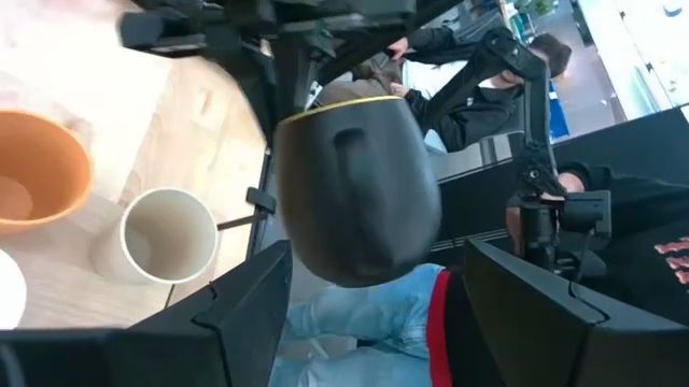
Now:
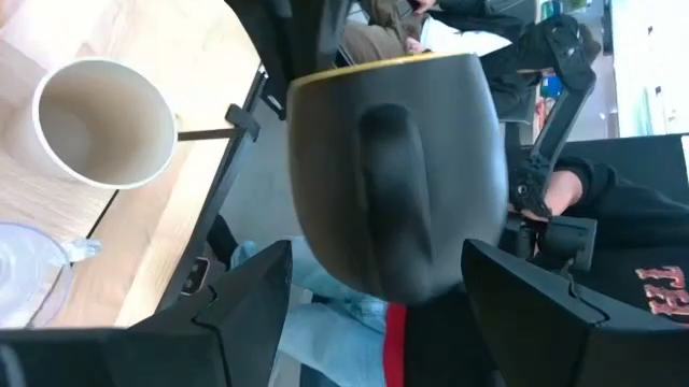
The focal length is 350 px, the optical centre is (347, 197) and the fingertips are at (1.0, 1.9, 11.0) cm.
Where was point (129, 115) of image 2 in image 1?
[182, 223]
